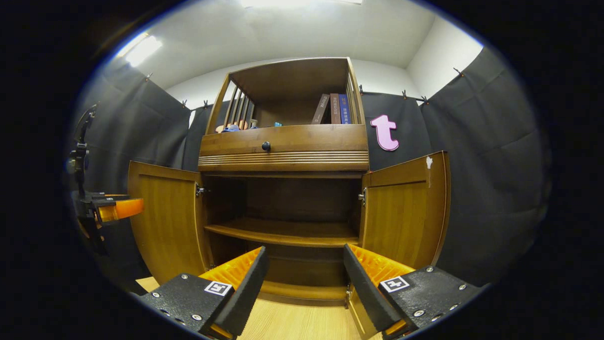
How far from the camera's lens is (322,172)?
41.6 cm

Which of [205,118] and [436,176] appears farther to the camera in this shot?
[205,118]

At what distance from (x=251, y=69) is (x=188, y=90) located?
2.221 meters

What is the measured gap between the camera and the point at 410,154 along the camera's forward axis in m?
0.860

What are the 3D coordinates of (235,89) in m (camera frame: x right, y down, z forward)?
(-0.367, -0.501, 0.714)

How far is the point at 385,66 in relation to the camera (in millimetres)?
1687

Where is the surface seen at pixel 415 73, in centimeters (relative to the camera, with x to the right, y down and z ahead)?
(161.8, -157.2, 141.1)

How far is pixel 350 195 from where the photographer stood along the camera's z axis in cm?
76.4

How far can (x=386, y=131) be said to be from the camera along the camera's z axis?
909 mm

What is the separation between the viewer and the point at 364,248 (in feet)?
1.136

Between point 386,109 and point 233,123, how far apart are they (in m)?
1.024

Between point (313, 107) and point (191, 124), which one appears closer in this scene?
point (313, 107)

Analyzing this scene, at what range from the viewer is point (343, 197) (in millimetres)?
777

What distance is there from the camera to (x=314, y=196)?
2.628ft

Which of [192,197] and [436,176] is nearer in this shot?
[436,176]

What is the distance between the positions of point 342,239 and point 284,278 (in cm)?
42.1

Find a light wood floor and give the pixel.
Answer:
(302, 329)

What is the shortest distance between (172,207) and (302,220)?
1.984 feet
